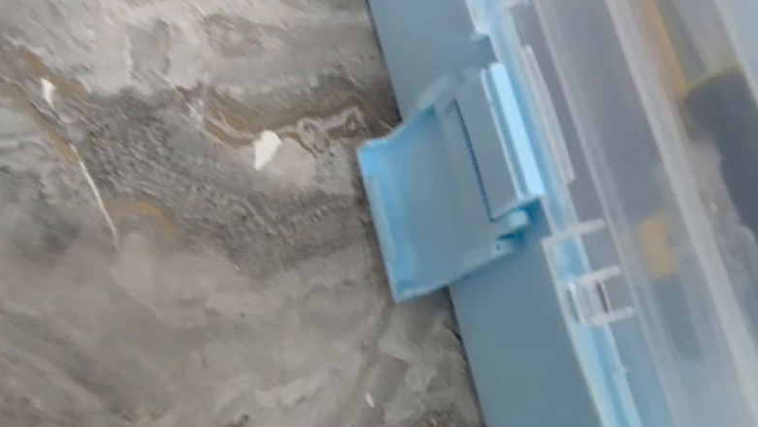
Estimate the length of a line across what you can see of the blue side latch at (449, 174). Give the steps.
True size: about 4.7 cm
Opposite edges: (425, 92), (477, 269)
Size in pixels = sqrt((477 - 425)^2 + (269 - 92)^2) = 184 px
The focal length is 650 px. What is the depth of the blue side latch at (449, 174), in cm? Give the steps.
Depth = focal length * true size / size in pixels = 650 * 4.7 / 184 = 16.6 cm
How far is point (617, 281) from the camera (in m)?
0.135
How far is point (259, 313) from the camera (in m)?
0.189
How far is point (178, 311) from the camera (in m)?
0.181
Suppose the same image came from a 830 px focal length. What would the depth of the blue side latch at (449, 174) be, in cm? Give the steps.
Depth = focal length * true size / size in pixels = 830 * 4.7 / 184 = 21.2 cm
